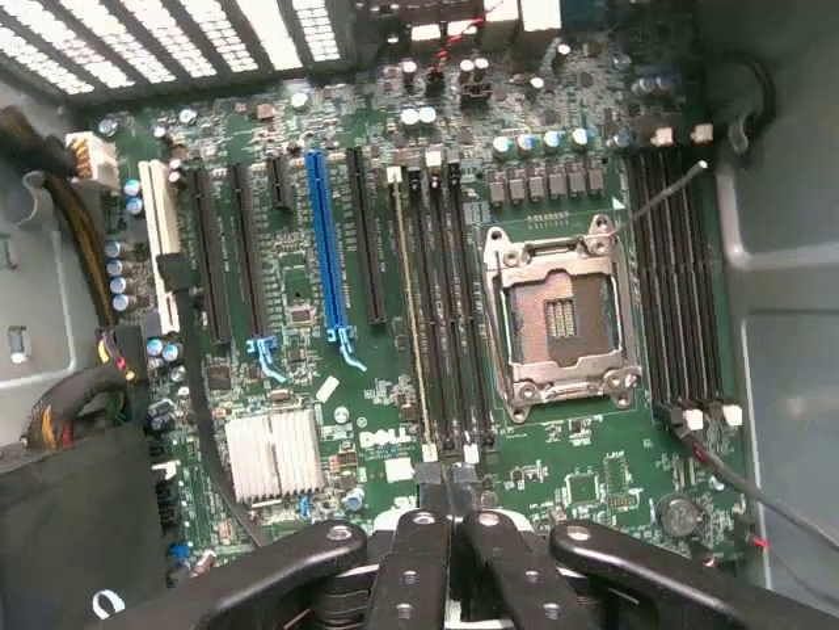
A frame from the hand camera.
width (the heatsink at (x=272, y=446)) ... 46 mm.
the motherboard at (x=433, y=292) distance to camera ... 267 mm.
